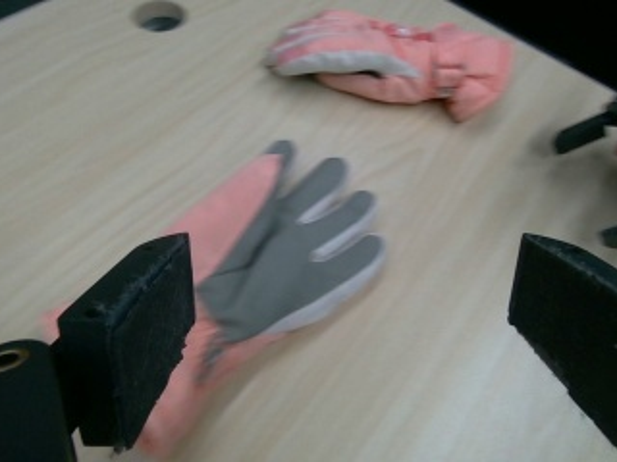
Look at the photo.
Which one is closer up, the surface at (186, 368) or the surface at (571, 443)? the surface at (186, 368)
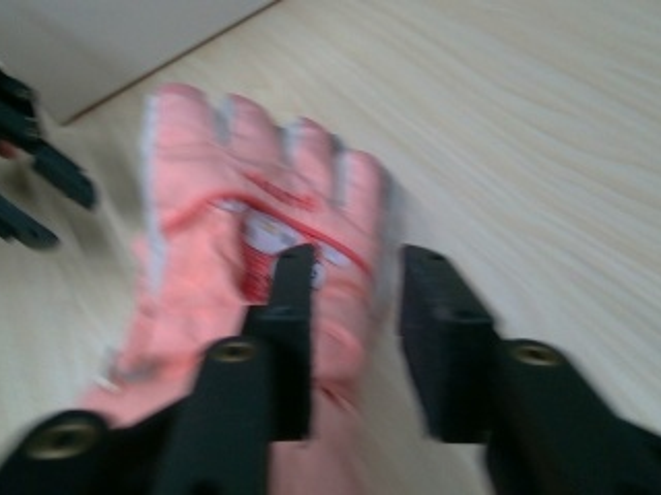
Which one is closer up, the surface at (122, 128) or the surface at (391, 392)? the surface at (391, 392)
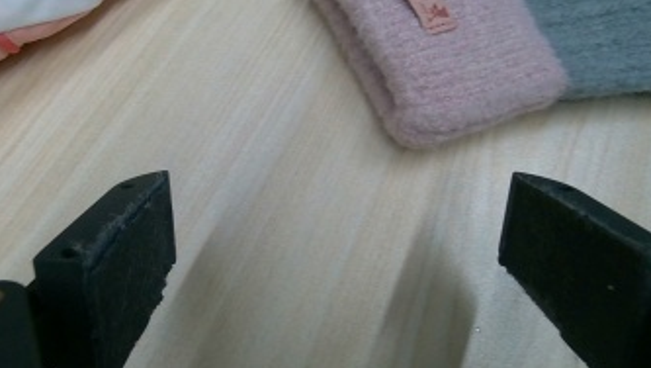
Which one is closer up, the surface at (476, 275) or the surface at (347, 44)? the surface at (476, 275)
